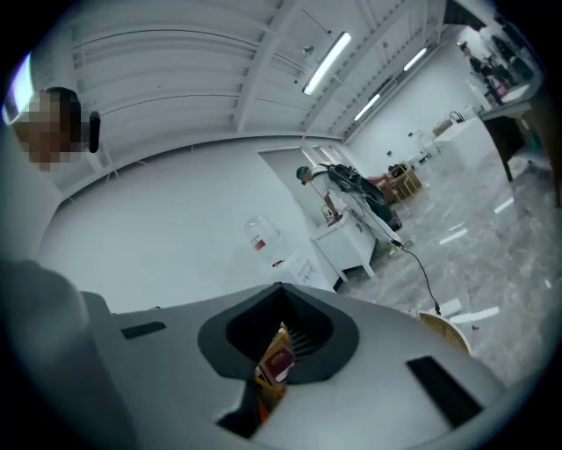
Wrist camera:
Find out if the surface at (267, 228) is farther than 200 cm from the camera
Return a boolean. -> False
